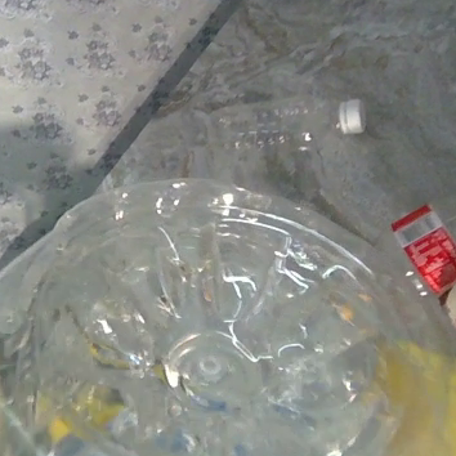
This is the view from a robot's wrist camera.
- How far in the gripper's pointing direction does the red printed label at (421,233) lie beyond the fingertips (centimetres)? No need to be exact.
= 24
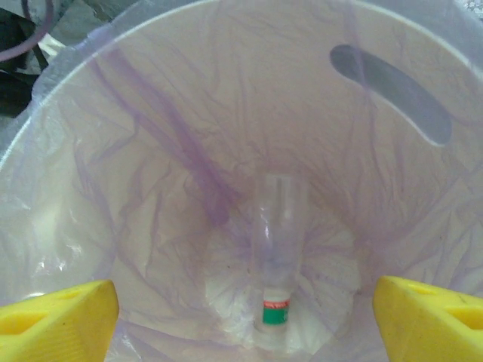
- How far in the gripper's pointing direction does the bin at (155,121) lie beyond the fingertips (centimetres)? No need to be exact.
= 17
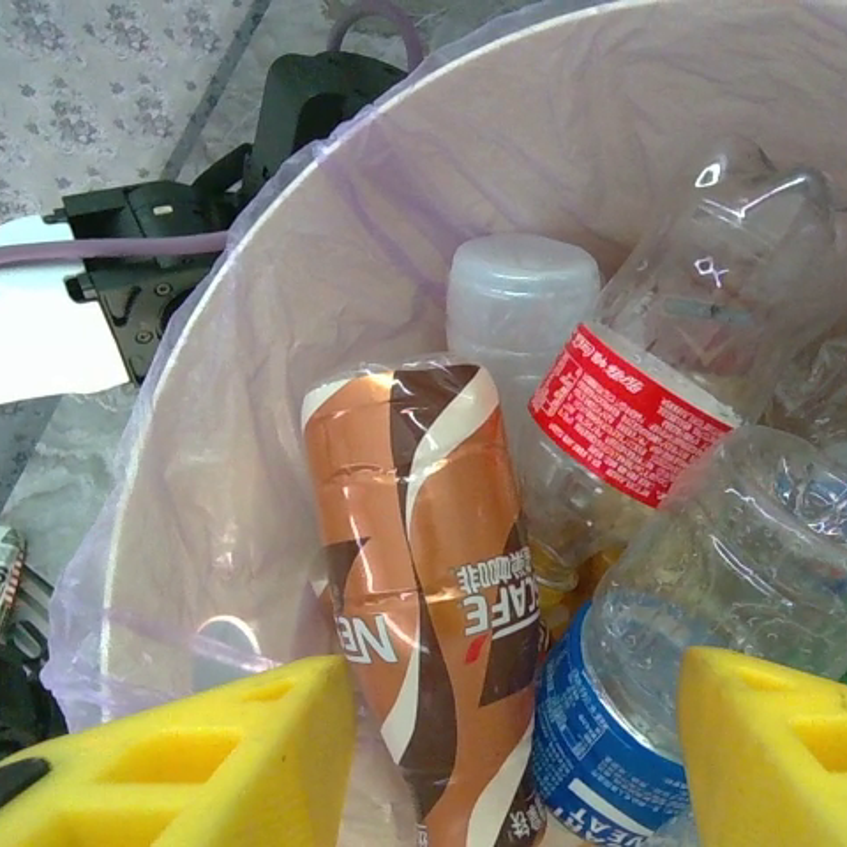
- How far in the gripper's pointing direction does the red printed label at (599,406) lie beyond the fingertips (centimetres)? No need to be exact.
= 11
